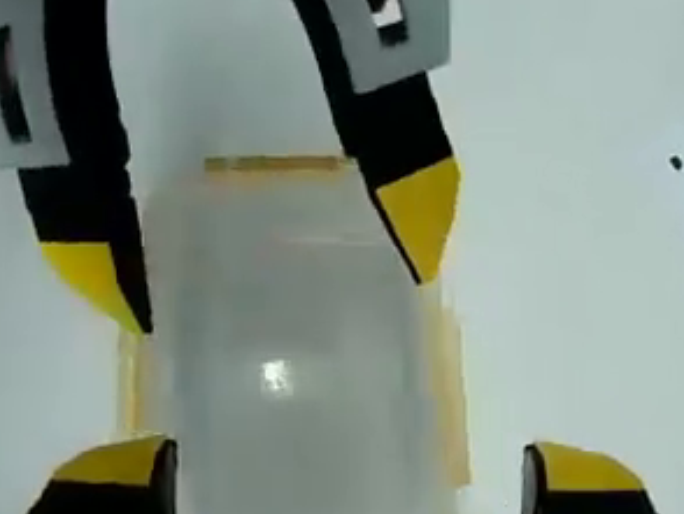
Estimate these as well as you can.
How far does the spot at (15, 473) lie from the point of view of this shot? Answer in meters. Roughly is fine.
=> Roughly 0.20 meters.
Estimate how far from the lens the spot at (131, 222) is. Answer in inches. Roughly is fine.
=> Roughly 5 inches.
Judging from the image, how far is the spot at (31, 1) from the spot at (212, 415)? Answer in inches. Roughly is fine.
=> Roughly 8 inches.
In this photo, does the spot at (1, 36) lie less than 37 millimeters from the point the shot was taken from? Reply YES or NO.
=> NO.
